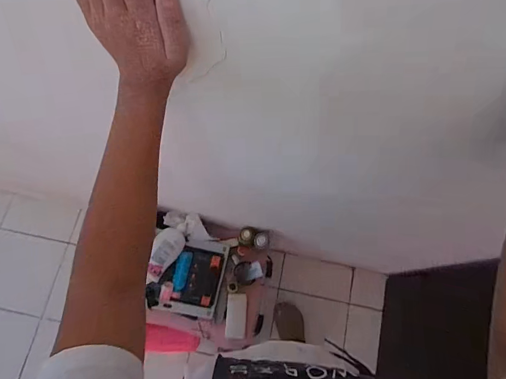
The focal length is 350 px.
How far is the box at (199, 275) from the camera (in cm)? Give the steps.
Edge pixels: (146, 287), (225, 287)
Actual size ≈ 26.3 cm
Apparent size = 225 - 146 = 79 px
Depth = focal length · actual size / apparent size = 350 · 26.3 / 79 = 116.5 cm
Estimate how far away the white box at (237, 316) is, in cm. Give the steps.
Edge pixels: (237, 293), (234, 339)
Actual size ≈ 16.2 cm
Apparent size = √((237 - 234)² + (339 - 293)²) = 46 px
Depth = focal length · actual size / apparent size = 350 · 16.2 / 46 = 123.3 cm
